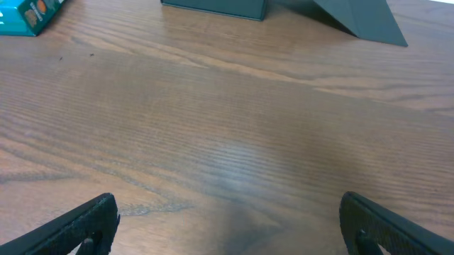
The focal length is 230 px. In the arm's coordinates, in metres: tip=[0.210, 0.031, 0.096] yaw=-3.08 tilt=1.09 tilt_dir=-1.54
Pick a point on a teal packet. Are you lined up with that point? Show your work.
Teal packet: pixel (25, 14)
Spot straight below the gripper: (218, 254)
Gap right in the image ≈ -0.259 m
Gap up in the image ≈ 0.267 m
Image right, in the arm's axes = (cos(yaw), sin(yaw)) = (cos(-3.08), sin(-3.08)) = (-0.998, -0.062)
Image up, in the arm's axes = (-sin(yaw), cos(yaw)) = (0.062, -0.998)
Move = gap right × image right + gap up × image up = -0.259 × (-0.998, -0.062) + 0.267 × (0.062, -0.998) = (0.275, -0.250) m
New position = tip + move = (0.210, 0.031) + (0.275, -0.250) = (0.485, -0.219) m
Distance to move = √(0.275² + (-0.250)²) = 0.372 m
Lined up (within 0.02 m)? 0.372 ≥ 0.02, so no
